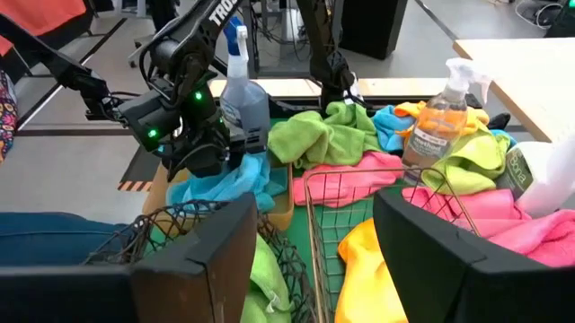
The Euclidean distance from the gripper fingertips to the blue towel seen at x=220, y=187 is 39.9 centimetres.
For the fingertips to be even with the bright green microfiber towel seen at x=310, y=142, the arm must advance 41.7 centimetres.
